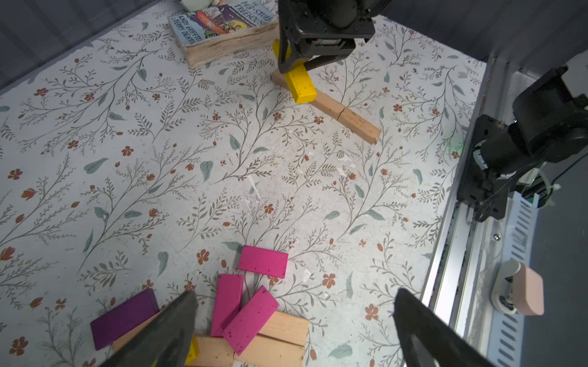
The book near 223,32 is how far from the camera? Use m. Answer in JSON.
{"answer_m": 0.399}
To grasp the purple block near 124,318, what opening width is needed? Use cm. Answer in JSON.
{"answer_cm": 2.9}
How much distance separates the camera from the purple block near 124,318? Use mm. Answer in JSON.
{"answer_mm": 226}
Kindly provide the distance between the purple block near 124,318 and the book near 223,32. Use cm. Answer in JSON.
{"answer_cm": 45.0}
